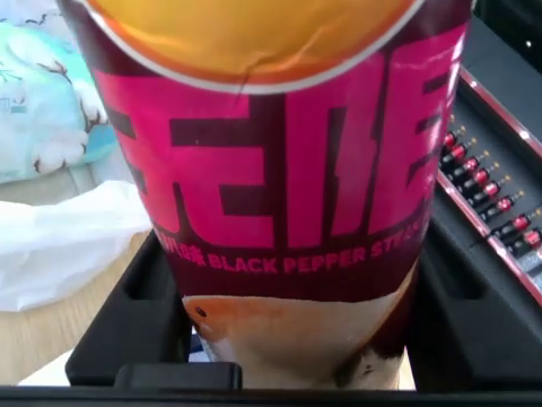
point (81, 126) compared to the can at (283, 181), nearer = The can at (283, 181)
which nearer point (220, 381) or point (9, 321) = Point (220, 381)
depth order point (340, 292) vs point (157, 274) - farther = Point (157, 274)
